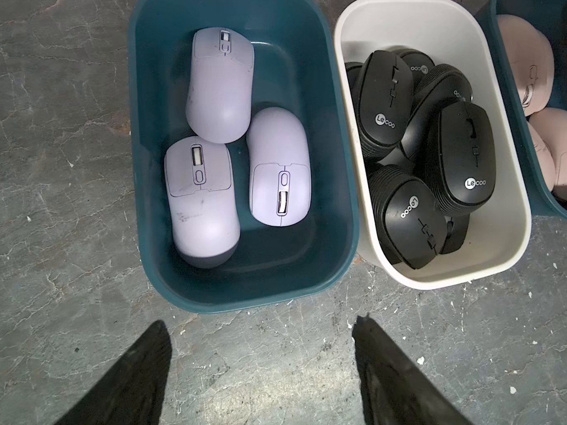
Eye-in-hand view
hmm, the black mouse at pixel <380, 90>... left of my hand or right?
Right, judging by the image.
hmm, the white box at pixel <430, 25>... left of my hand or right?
Right, judging by the image.
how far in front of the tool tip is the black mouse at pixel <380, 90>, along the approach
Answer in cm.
20 centimetres forward.
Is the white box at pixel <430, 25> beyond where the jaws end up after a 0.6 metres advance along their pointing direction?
No
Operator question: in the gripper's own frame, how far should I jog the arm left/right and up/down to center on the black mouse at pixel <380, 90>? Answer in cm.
Move the gripper 11 centimetres right and 5 centimetres up.
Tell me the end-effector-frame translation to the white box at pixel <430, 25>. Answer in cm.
In the end effector's own frame, reaching the white box at pixel <430, 25> takes a move of 17 centimetres right, 10 centimetres up and 27 centimetres forward.
